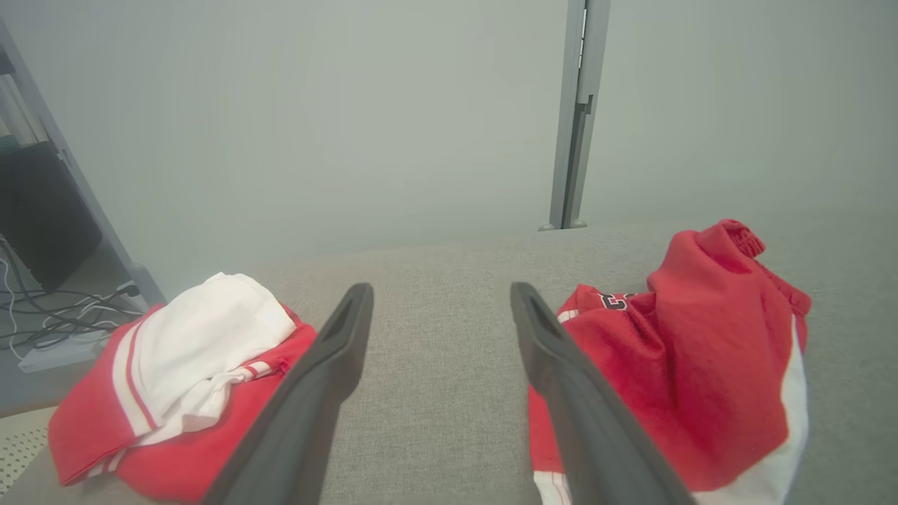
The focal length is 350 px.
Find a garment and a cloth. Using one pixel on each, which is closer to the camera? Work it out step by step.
Garment: at (693, 344), depth ~ 19.3 cm
Cloth: at (222, 339), depth ~ 27.8 cm
Compare the depths: 19.3 < 27.8
Answer: garment
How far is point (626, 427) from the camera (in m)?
0.061
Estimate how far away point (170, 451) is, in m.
0.216
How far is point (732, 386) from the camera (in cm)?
17.4
